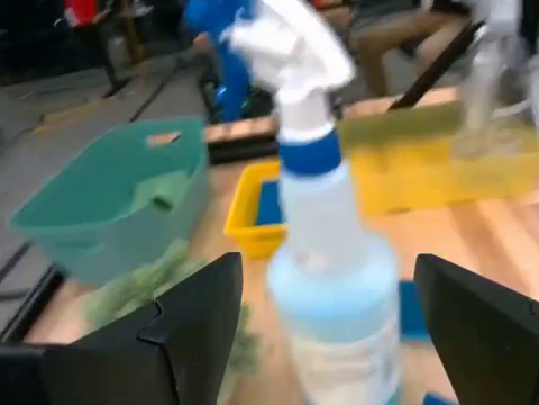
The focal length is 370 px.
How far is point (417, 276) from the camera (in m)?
0.105
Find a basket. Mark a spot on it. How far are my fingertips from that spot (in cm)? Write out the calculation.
Where the fingertips would meet: pixel (333, 269), depth ≈ 11.0 cm
Basket: pixel (101, 234), depth ≈ 39.4 cm
Ahead = object depth - fingertip depth = 39.4 - 11.0 = 28.4 cm
Right of the fingertips ≈ -22.6 cm
Down from the fingertips ≈ 1.2 cm
Distance = √(ahead² + right² + down²) = √(28.4² + (-22.6)² + 1.2²) = 36.3 cm
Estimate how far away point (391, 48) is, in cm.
192.4
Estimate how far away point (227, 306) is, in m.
0.088
